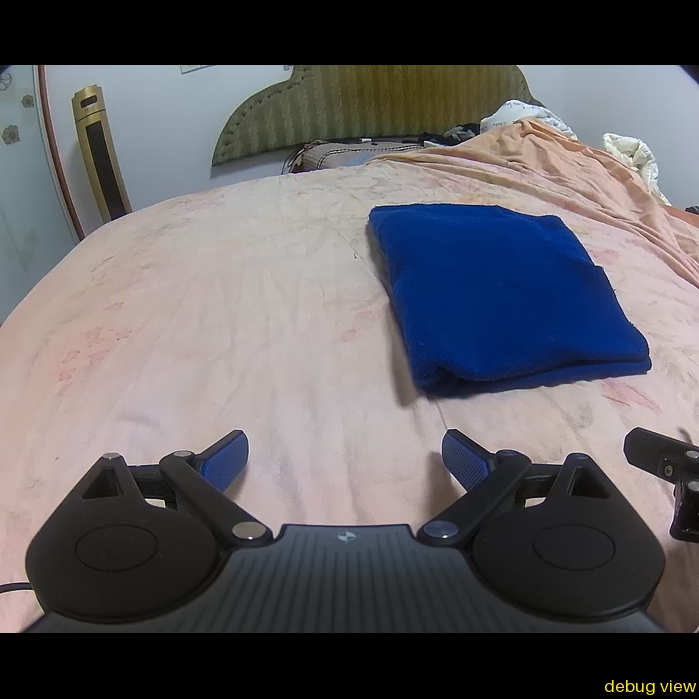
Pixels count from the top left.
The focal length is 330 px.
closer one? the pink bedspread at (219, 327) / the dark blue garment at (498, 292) dark blue garment
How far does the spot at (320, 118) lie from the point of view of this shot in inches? 45.5
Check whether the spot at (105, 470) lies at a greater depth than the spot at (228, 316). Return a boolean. False
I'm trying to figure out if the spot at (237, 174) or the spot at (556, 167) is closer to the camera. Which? spot at (556, 167)
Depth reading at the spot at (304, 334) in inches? 9.4
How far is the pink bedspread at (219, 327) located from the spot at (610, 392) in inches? 12.1
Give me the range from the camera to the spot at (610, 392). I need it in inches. 6.8
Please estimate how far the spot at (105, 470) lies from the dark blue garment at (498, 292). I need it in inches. 9.7
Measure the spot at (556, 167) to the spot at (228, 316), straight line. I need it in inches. 28.7
